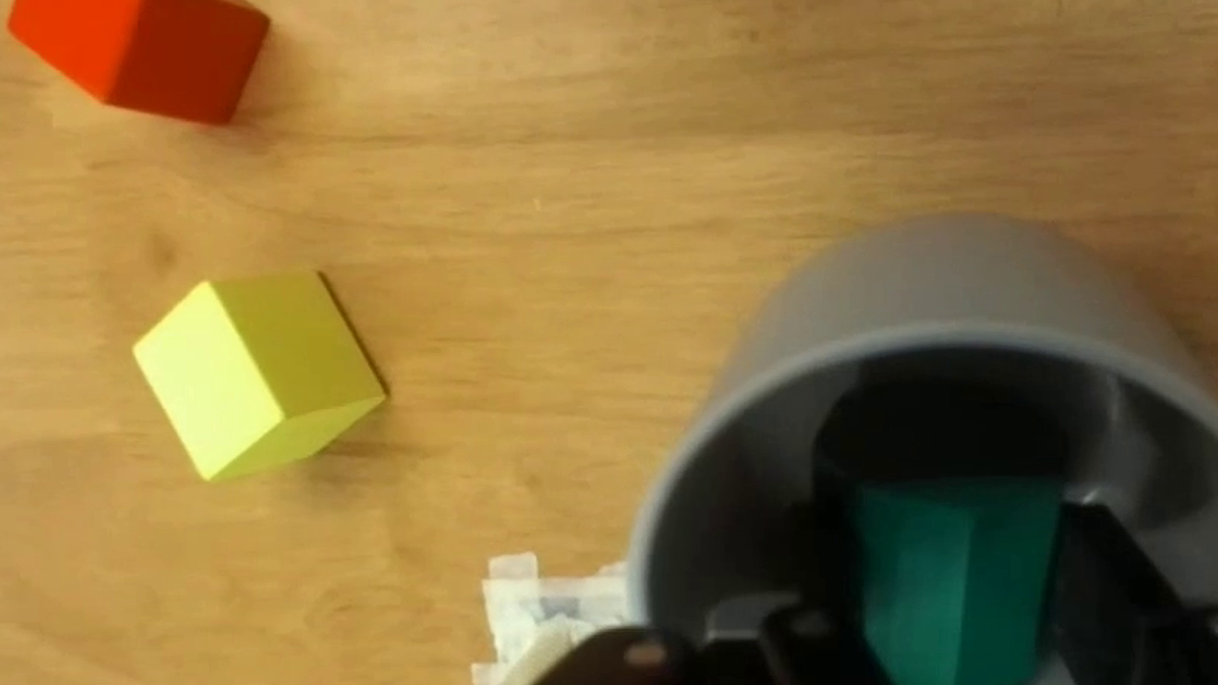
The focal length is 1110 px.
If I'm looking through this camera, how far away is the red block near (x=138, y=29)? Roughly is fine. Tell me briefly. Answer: Roughly 9 inches from the viewpoint.
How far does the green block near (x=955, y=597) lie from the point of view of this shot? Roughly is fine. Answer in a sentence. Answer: The camera is 6 inches from the green block near (x=955, y=597).
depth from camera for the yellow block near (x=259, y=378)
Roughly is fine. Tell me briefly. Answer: 9 inches from the camera.
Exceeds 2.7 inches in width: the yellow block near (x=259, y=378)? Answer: No.
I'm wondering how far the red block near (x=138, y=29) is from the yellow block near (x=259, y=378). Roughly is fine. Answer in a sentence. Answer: I get 3 inches.
